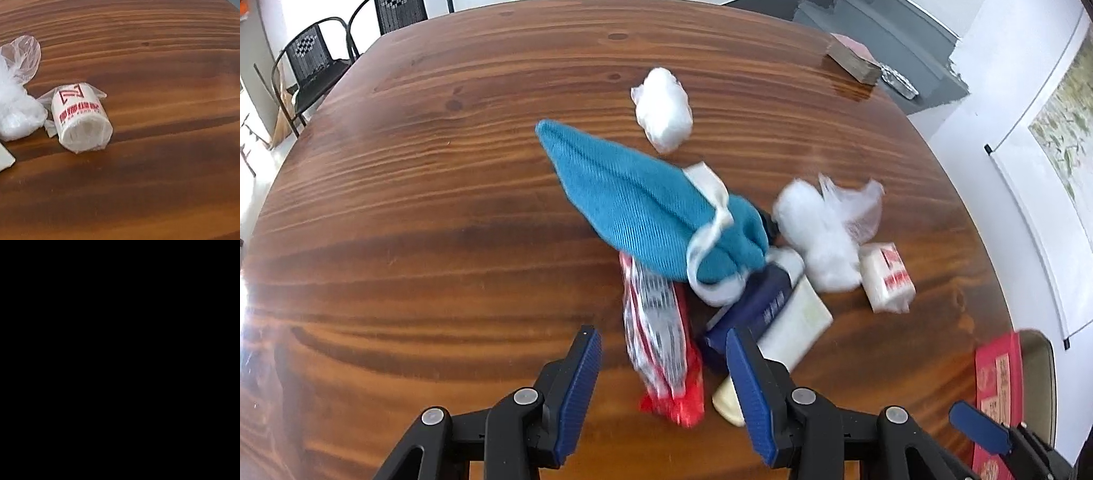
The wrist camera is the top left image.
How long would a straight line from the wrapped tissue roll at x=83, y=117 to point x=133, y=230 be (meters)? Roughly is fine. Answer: 0.08 meters
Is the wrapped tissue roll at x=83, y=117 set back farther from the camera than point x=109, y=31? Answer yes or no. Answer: no
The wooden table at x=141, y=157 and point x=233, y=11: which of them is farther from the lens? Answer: point x=233, y=11
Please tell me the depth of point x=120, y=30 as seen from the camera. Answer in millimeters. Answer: 331 millimeters
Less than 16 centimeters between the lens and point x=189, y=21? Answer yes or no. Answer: no
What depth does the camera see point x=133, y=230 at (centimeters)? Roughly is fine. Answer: 17 centimeters
